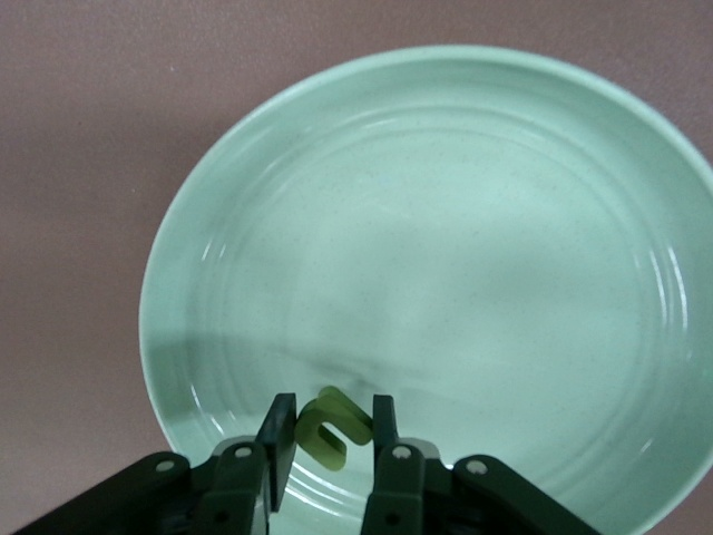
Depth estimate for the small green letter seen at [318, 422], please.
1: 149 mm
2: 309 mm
1
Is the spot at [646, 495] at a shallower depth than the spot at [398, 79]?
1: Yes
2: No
2
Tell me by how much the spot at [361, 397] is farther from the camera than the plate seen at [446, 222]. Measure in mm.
24 mm
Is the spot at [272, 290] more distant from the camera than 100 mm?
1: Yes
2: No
1
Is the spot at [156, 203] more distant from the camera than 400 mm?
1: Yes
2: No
2
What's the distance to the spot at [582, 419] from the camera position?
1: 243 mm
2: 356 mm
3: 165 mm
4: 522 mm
3
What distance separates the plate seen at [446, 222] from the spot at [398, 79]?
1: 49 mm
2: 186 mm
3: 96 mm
1
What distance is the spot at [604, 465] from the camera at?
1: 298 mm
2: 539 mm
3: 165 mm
3
